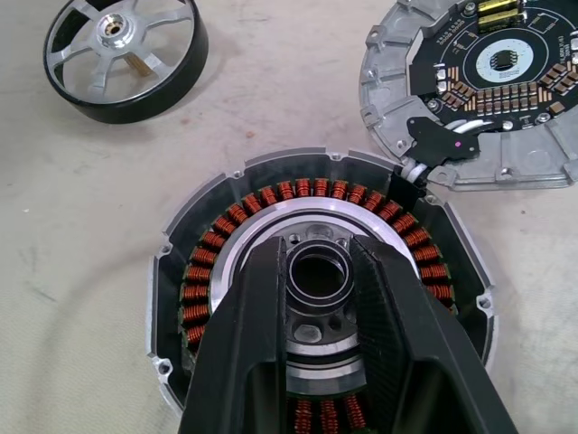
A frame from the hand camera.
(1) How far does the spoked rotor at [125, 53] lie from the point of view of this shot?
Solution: 7.3 in
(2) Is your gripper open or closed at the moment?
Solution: My gripper is open, with a gap between its fingers.
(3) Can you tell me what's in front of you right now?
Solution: I see a disassembled motor on a pale surface, with a ring of copper coils in a housing, a spoked wheel-like part and a metal cover holding a circuit board.
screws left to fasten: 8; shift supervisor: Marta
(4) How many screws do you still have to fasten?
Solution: 8 screws
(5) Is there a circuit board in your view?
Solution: Yes, at the upper right.
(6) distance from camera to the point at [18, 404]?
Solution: 4.4 in
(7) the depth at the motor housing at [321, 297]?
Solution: 3.6 in
